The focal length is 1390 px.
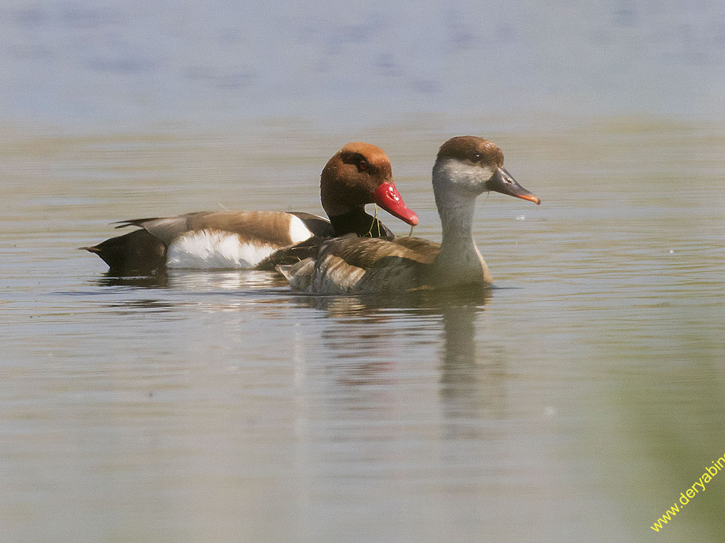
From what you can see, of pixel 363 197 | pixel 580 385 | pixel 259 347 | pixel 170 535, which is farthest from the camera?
pixel 363 197

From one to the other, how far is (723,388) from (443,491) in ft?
9.88

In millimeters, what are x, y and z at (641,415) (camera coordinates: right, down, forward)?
(305, 157, 1515)

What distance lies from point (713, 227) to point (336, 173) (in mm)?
10432

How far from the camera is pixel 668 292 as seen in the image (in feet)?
32.7

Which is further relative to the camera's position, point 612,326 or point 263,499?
point 612,326

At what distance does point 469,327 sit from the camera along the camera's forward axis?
28.8ft

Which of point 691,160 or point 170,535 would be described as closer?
point 691,160

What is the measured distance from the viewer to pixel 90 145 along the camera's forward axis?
2345 cm

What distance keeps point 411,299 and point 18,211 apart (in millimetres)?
7198

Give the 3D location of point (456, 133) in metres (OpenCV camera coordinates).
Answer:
(1.55, -2.26, 22.67)

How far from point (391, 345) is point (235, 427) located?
2.30m

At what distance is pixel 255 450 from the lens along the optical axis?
5375 mm

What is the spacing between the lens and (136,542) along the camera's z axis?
3.28 metres

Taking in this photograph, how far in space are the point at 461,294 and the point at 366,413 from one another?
13.8 ft

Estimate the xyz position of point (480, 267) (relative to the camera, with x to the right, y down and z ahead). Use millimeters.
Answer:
(884, -28, 10359)

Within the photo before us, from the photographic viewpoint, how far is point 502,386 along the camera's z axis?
6.72m

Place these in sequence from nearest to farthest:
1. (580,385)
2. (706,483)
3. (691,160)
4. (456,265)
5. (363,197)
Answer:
1. (706,483)
2. (691,160)
3. (580,385)
4. (456,265)
5. (363,197)

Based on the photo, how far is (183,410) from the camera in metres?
6.36

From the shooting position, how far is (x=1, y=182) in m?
18.8

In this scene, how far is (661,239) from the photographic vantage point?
12.9 m

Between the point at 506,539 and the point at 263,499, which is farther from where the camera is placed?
the point at 263,499

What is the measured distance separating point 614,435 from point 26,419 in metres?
5.10
